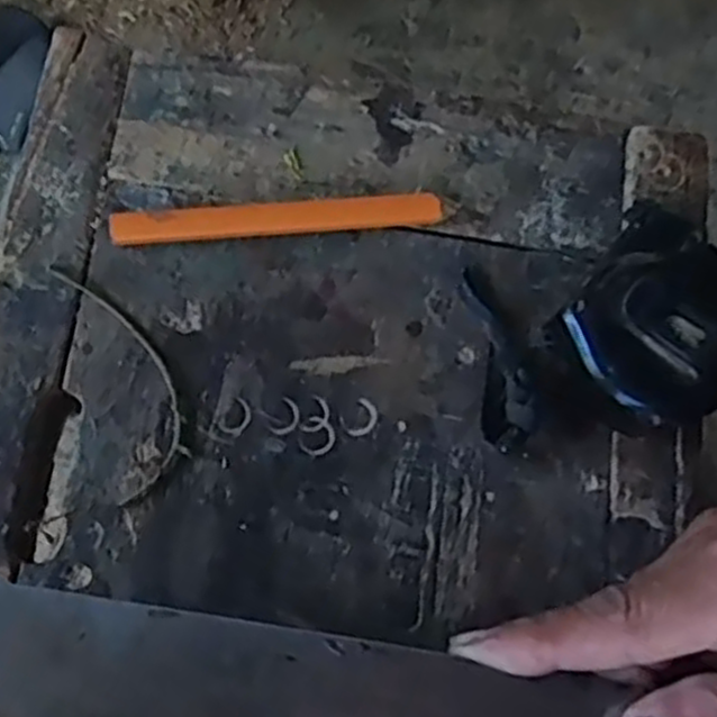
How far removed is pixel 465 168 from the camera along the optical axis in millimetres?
329

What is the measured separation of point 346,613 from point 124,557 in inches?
2.94

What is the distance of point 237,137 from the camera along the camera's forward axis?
31.6 cm

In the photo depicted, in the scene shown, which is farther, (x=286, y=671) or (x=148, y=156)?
(x=148, y=156)

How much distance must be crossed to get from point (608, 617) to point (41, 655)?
15.3 cm

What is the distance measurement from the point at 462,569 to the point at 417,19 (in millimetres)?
692

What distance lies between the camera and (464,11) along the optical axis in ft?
2.827

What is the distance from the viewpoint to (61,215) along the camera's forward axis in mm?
295

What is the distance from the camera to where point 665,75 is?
0.866 m

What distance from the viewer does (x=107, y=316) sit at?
289 mm

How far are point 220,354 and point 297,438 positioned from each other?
40 millimetres

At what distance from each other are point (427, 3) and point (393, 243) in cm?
61.9

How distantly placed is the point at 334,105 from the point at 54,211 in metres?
0.114

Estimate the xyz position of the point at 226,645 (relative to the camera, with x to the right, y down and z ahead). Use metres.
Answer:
(-0.037, 0.080, 0.232)

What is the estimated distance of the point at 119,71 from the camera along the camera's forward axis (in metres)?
0.315

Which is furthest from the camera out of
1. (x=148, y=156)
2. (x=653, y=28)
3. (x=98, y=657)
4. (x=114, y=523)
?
(x=653, y=28)

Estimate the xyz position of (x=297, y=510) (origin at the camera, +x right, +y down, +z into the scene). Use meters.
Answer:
(-0.021, 0.051, 0.284)

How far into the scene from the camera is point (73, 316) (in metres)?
0.287

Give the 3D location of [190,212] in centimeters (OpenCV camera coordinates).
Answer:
(-6.0, -5.2, 29.7)

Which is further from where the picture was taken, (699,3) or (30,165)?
(699,3)

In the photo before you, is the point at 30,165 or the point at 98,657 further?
the point at 30,165

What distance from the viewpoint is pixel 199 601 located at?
0.271 metres

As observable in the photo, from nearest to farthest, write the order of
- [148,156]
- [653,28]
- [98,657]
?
[98,657]
[148,156]
[653,28]
